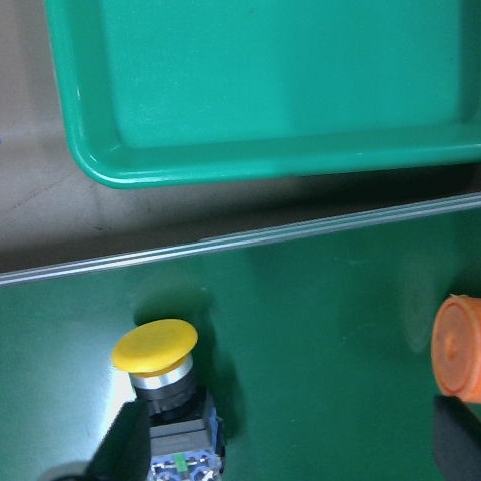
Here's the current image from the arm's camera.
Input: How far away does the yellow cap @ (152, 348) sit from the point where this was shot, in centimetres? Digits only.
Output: 20.8
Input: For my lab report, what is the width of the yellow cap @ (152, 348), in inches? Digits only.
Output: 1.4
